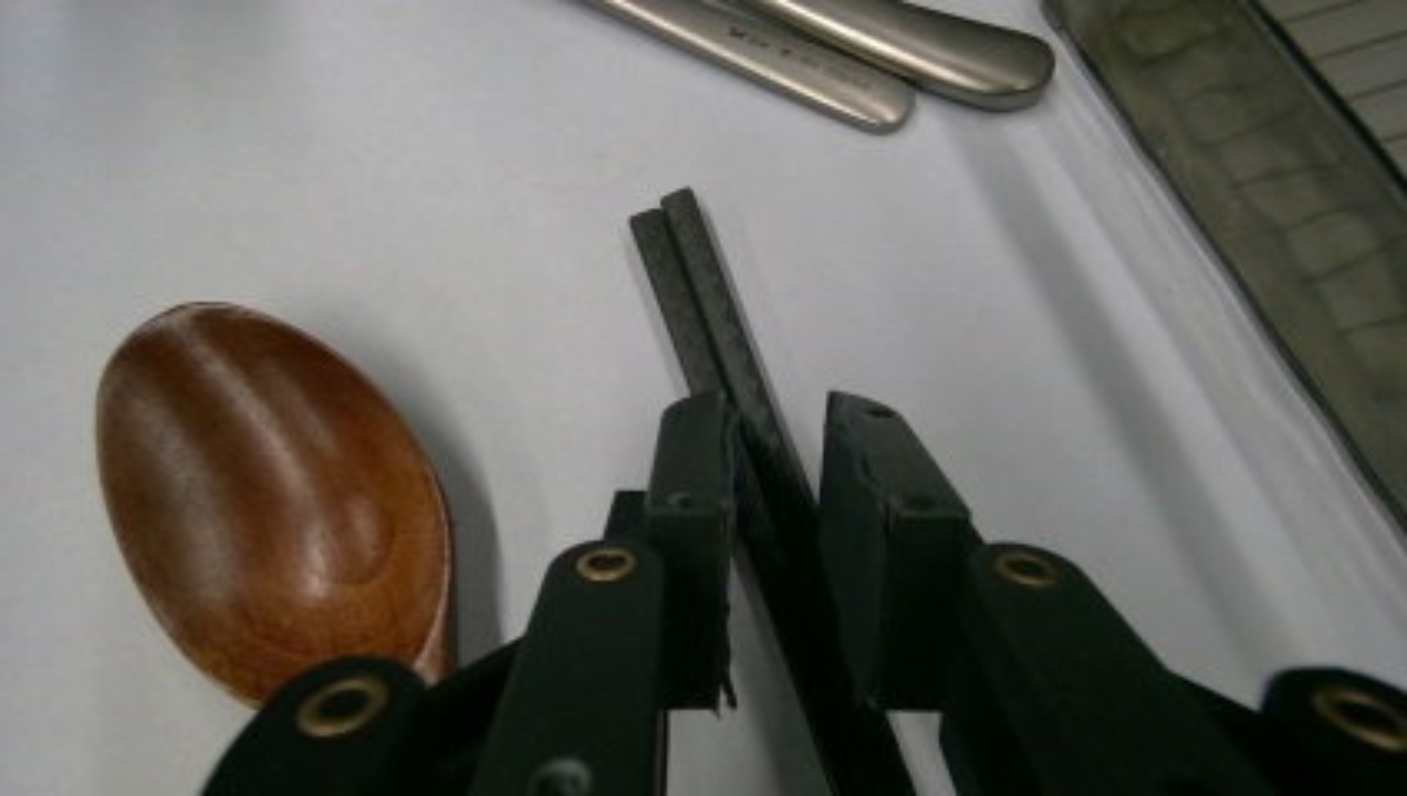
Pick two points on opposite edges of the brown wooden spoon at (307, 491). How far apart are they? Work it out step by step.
Actual size ≈ 4.3 cm
Endpoints: (112, 521), (434, 472)
Apparent size = √((434 - 112)² + (521 - 472)²) = 326 px
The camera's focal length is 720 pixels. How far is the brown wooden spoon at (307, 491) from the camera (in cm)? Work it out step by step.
Depth = focal length · actual size / apparent size = 720 · 4.3 / 326 = 9.5 cm
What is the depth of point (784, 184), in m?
0.133
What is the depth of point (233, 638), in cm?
9.3
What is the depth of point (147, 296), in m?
0.129
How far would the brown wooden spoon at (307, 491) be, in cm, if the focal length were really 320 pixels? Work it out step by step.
Depth = focal length · actual size / apparent size = 320 · 4.3 / 326 = 4.2 cm
